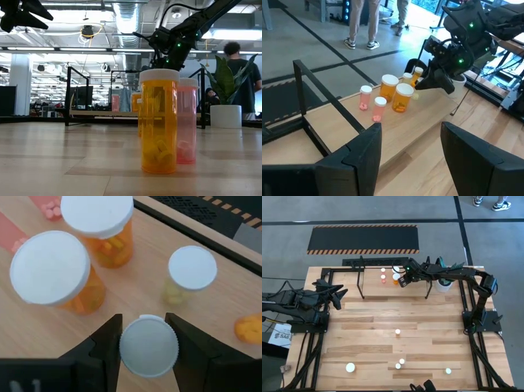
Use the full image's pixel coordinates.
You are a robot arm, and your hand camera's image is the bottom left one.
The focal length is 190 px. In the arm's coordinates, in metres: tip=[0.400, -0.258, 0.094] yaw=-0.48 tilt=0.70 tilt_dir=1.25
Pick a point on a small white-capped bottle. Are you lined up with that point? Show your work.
Small white-capped bottle: at (147, 346)
Where the gripper would land if lowered vertically: (144, 321)
Gap right in the image ~ 0.002 m
Gap up in the image ~ -0.015 m
Image right, in the arm's axes = (cos(yaw), sin(yaw)) = (cos(-0.48), sin(-0.48)) = (0.887, -0.462)
Image up, in the arm's axes = (-sin(yaw), cos(yaw)) = (0.462, 0.887)
Move = gap right * image right + gap up * image up = 0.002 * (0.887, -0.462) + (-0.015) * (0.462, 0.887) = (-0.005, -0.014) m
Target = tip + move = (0.400, -0.258) + (-0.005, -0.014) = (0.395, -0.272) m
Length of the move = sqrt((-0.005)**2 + (-0.014)**2) = 0.015 m
Lined up (within 0.02 m)? 0.015 < 0.02, so yes
